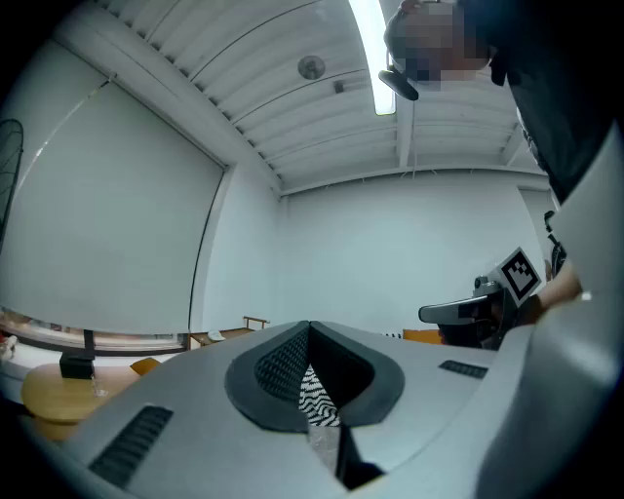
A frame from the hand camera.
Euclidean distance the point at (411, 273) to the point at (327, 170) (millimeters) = 1765
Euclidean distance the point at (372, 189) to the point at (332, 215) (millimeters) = 666
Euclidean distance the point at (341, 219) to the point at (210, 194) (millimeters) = 1594
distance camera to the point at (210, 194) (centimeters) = 134.7
